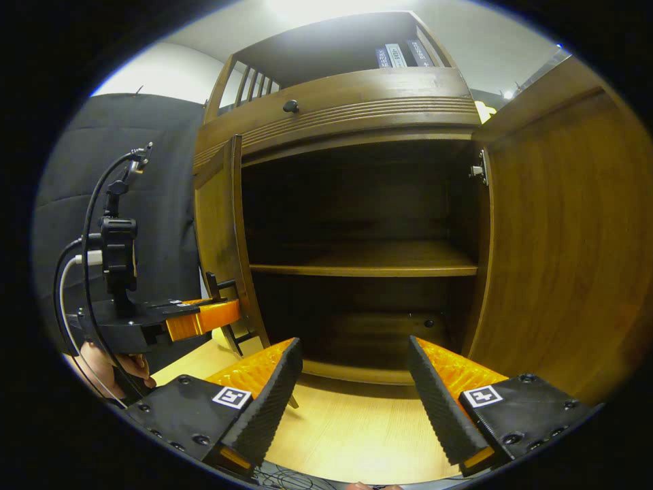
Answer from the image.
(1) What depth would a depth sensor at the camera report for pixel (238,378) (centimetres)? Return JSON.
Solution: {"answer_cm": 8.6}
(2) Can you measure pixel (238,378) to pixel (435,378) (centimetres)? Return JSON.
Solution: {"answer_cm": 10.0}
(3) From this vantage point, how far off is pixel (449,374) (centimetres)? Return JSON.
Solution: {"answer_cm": 7.9}
